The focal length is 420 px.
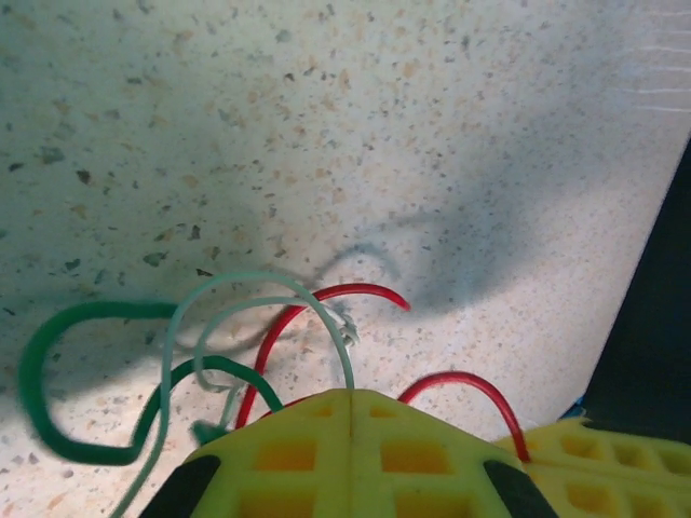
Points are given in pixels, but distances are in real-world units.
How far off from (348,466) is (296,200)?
0.214ft

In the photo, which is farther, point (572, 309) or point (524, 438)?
point (572, 309)

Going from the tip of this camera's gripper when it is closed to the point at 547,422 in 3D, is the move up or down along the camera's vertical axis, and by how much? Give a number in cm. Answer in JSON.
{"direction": "down", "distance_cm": 12.5}

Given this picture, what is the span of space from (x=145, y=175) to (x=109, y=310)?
0.093 ft

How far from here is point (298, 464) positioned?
7.2cm

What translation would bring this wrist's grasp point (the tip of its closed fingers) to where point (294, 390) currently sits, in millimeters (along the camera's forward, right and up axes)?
(39, -17, -7)

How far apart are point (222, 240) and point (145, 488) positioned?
67 millimetres

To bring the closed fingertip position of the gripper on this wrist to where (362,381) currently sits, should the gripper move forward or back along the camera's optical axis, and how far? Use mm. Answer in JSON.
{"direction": "forward", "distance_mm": 63}

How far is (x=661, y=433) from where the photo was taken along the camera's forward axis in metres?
0.122

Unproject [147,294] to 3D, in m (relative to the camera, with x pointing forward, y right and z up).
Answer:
(0.089, -0.042, -0.008)

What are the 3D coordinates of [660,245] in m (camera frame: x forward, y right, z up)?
(0.461, 0.349, 0.014)

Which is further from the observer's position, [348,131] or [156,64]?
[348,131]

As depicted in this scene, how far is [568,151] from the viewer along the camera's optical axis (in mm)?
213

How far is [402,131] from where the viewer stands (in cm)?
12.4

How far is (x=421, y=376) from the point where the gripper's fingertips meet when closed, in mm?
102

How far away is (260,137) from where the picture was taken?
0.094 meters

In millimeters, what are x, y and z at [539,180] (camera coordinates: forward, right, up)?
(201, 93, 37)

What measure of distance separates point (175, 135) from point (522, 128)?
14.2 cm

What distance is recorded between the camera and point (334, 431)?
2.83 inches

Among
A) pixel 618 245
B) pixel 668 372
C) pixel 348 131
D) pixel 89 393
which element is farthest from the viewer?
pixel 668 372

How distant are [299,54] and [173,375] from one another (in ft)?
0.262

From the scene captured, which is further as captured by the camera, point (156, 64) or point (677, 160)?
point (677, 160)

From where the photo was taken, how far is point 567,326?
0.330 meters

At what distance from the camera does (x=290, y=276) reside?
115 millimetres

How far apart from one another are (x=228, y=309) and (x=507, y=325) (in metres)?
0.183

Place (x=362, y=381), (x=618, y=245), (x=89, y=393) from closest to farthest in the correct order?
(x=89, y=393) < (x=362, y=381) < (x=618, y=245)

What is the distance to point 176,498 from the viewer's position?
0.055 meters
